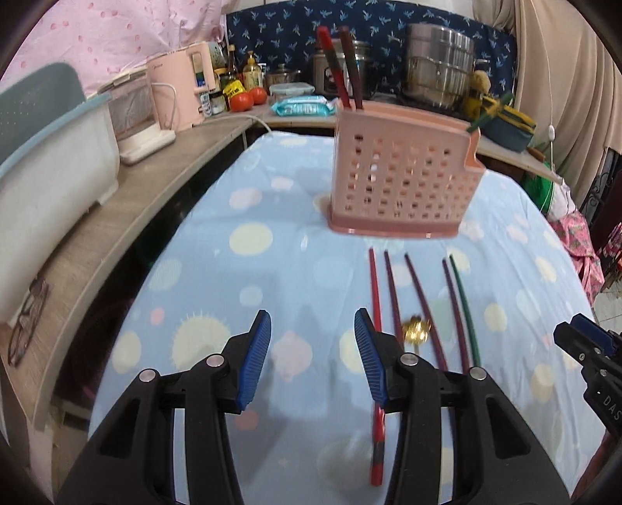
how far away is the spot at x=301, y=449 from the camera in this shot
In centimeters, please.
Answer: roughly 13.3 centimeters
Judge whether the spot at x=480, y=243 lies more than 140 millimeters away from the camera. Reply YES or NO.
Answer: YES
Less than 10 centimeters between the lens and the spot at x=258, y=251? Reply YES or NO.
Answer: NO
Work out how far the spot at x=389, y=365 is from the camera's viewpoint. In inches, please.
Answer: roughly 3.0 inches
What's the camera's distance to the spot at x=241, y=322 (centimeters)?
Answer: roughly 20.9 centimeters
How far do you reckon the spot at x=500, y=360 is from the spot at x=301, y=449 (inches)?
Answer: roughly 8.1 inches
